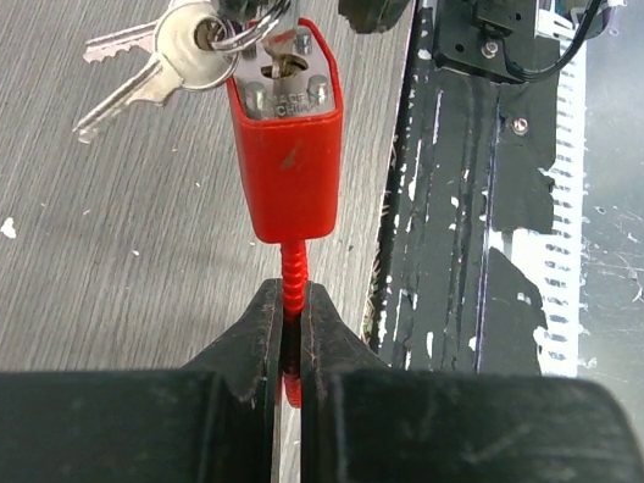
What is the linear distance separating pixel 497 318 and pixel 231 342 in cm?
23.0

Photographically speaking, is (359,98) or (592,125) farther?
(592,125)

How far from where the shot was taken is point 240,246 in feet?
0.849

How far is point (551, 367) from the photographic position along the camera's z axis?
0.949ft

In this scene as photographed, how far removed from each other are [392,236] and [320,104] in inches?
8.38

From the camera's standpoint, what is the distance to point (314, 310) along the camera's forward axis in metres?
0.113

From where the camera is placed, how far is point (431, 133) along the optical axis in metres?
0.307

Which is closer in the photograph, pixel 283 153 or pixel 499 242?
pixel 283 153

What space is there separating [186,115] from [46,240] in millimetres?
100

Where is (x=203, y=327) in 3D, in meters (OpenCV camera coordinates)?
(-0.062, 0.044, 0.244)

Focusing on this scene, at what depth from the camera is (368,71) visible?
1.000ft

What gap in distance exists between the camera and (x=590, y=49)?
14.05 inches

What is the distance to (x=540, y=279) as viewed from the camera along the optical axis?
0.301 meters

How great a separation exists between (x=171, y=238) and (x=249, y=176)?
0.181m

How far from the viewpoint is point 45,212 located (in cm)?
23.6

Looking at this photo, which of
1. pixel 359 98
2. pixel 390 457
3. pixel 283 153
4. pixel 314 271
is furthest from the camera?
pixel 359 98

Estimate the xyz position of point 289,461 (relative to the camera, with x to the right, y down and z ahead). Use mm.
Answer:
(-17, 111, 242)

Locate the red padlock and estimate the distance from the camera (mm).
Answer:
(289, 173), 81 mm
